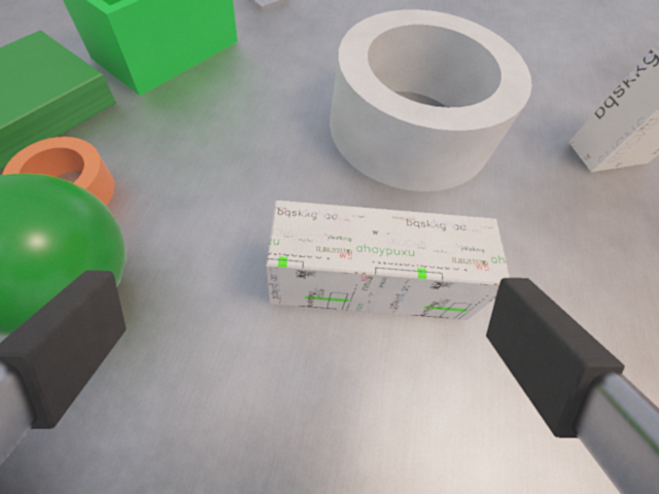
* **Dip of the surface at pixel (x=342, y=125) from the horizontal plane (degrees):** 90
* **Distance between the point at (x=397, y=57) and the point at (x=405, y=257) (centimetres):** 16.2
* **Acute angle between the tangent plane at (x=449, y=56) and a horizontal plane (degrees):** 90
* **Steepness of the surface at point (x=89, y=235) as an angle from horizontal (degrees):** 63
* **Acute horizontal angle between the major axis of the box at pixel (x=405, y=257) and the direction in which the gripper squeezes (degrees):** 3
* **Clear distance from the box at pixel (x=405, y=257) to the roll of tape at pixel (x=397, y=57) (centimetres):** 4.7
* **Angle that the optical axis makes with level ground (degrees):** 59
